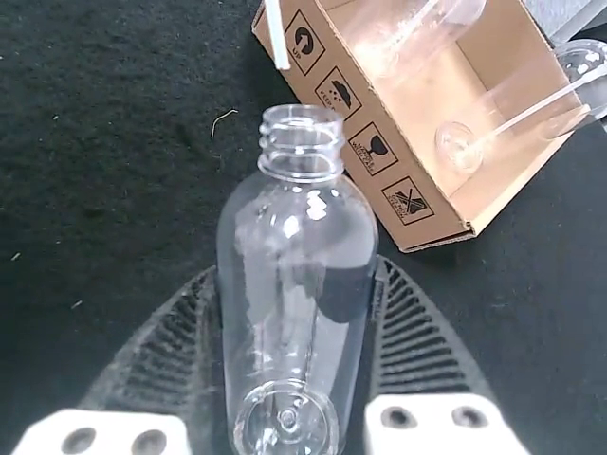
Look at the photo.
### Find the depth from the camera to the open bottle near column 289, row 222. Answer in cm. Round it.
Roughly 13 cm.

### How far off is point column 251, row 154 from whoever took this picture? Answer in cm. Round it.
Roughly 22 cm.

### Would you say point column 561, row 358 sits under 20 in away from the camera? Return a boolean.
True

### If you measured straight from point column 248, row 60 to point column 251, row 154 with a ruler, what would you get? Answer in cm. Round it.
Roughly 5 cm.

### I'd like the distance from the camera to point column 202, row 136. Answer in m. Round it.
Roughly 0.21 m.

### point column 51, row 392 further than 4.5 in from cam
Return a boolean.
True

